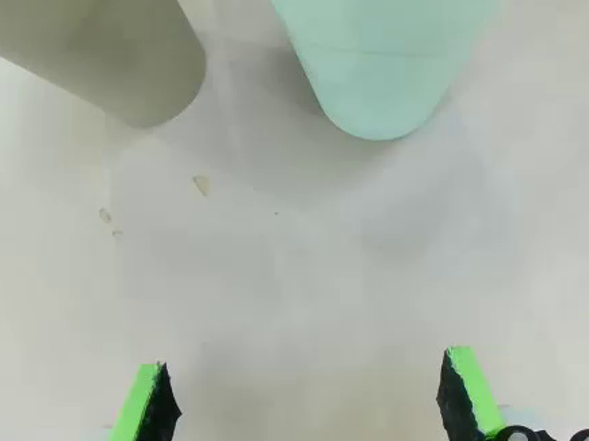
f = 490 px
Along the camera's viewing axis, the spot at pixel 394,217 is 9.6 inches out.
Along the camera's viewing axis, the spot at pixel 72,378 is 10.0 inches out.
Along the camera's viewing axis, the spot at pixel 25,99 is 11.1 inches out.
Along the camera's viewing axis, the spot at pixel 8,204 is 10.8 inches out.
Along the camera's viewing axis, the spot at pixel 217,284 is 9.8 inches out.
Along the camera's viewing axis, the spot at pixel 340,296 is 9.5 inches out.
